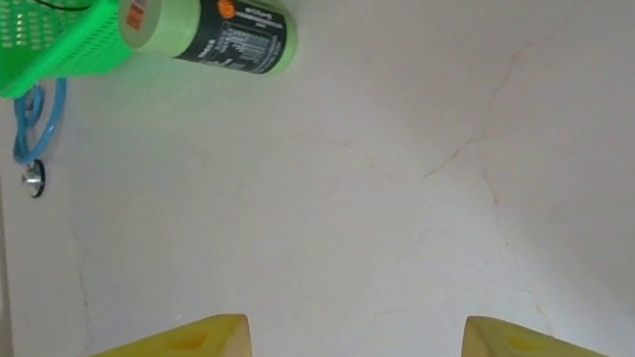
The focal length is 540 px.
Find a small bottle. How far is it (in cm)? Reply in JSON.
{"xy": [210, 25], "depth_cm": 31.7}
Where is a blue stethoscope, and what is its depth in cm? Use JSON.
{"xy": [19, 134], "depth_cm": 63.7}
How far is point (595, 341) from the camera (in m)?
0.25
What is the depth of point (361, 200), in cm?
33.5
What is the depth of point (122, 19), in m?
0.32
